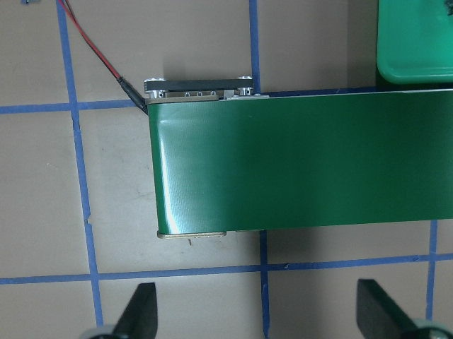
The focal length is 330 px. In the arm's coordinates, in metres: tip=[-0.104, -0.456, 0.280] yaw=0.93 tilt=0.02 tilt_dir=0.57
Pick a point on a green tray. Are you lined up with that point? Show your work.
Green tray: at (415, 27)
Going straight down, the gripper lands at: (237, 198)
Offset right in the image ≈ 0.231 m
Offset up in the image ≈ 0.200 m
Image right, in the arm's axes = (cos(yaw), sin(yaw)) = (cos(0.93), sin(0.93)) = (0.598, 0.802)
Image up, in the arm's axes = (-sin(yaw), cos(yaw)) = (-0.802, 0.598)
Move = offset right * image right + offset up * image up = 0.231 * (0.598, 0.802) + 0.200 * (-0.802, 0.598) = (-0.022, 0.305) m
Target = tip + move = (-0.104, -0.456) + (-0.022, 0.305) = (-0.126, -0.151) m
Distance to move = sqrt((-0.022)^2 + 0.305^2) = 0.306 m
Lined up (within 0.02 m)? 0.306 >= 0.02, so no
